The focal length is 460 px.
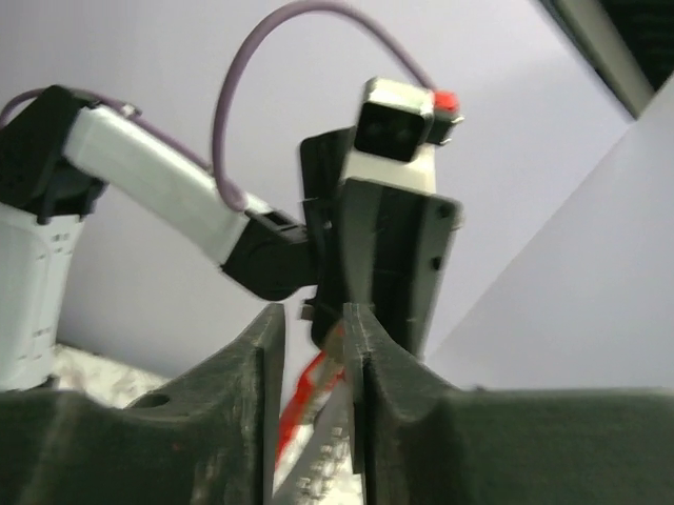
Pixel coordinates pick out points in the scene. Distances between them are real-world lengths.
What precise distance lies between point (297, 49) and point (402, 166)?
0.48 m

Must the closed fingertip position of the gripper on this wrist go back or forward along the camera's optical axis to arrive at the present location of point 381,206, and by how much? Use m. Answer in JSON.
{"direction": "forward", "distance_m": 0.119}

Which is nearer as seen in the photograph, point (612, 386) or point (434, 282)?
point (434, 282)

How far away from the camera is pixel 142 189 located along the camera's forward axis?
15.36 inches

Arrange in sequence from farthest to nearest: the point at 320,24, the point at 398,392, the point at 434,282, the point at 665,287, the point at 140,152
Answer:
the point at 665,287, the point at 320,24, the point at 140,152, the point at 434,282, the point at 398,392

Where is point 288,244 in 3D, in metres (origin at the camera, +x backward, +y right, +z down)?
(-0.355, -0.038, -0.006)

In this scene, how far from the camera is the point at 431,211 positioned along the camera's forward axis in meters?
0.26

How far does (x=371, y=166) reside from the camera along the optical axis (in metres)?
0.28

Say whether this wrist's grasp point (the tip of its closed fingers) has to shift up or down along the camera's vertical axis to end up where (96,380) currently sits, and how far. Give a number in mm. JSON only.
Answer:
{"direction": "down", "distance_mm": 190}

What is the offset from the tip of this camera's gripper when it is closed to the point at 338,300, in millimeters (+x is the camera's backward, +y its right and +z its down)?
(-108, 8, 8)

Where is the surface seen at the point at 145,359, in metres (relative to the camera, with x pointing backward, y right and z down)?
(-0.863, -0.364, 0.203)

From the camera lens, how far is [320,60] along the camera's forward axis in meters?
0.70

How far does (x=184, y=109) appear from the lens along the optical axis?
67.5 centimetres

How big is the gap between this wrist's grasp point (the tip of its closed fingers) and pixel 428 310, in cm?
10.6

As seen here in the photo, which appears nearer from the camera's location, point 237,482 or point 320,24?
point 237,482

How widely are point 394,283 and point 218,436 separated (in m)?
0.20

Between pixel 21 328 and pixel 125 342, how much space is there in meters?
0.40

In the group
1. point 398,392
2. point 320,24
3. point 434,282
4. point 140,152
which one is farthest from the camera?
point 320,24

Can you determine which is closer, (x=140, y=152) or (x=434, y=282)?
(x=434, y=282)

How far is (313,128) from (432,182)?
50.4 centimetres

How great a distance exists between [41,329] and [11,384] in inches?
2.36

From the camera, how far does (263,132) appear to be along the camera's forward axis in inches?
28.64

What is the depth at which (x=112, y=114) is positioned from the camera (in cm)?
39.9

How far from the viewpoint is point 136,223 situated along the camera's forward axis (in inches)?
29.06

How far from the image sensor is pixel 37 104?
0.38m

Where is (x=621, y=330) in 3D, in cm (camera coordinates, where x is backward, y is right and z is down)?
(-75.7, 47.7, 13.1)

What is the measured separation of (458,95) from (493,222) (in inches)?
11.28
